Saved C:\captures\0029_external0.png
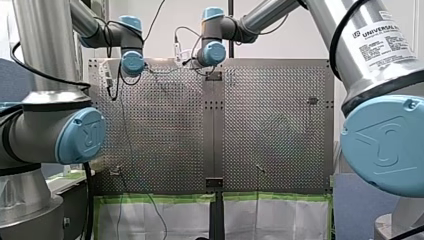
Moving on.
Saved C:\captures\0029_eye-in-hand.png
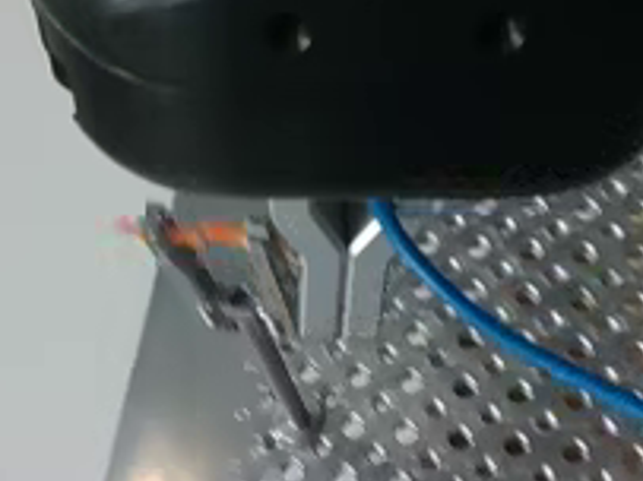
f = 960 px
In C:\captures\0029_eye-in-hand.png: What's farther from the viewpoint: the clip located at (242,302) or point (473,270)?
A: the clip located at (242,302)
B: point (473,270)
B
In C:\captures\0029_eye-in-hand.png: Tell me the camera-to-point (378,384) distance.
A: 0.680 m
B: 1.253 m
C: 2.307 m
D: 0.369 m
D
